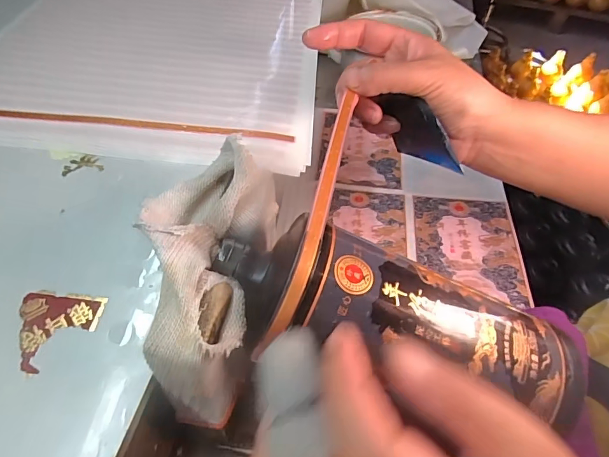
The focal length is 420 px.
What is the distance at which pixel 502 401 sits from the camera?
0.155 m

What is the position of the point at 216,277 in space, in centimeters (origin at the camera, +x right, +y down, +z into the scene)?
(-4.1, 2.3, 19.7)

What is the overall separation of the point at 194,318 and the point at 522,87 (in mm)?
1396

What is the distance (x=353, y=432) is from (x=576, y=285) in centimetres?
83.6

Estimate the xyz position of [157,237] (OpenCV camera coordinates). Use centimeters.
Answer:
(-6.8, 0.4, 19.4)

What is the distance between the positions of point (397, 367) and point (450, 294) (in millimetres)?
73

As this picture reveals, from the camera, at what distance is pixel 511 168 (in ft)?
1.031

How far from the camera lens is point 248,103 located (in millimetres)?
572

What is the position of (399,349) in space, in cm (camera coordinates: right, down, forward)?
(3.6, 4.6, 15.8)

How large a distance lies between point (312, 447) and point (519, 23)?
228.5 centimetres

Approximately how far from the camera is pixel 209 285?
0.193m

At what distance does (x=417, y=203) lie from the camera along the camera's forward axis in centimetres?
43.5

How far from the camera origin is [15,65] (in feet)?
1.561

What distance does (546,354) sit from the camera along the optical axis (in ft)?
0.697

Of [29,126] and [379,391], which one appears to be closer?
[379,391]

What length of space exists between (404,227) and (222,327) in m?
0.265

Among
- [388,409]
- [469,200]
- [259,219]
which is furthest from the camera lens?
[469,200]

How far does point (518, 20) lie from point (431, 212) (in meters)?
1.967

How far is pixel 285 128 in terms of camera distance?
591 millimetres

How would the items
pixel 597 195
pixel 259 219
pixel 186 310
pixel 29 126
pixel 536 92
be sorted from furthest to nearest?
1. pixel 536 92
2. pixel 597 195
3. pixel 29 126
4. pixel 259 219
5. pixel 186 310

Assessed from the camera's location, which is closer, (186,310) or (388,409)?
(388,409)

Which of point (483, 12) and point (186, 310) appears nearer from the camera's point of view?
point (186, 310)

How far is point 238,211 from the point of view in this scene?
22.4cm
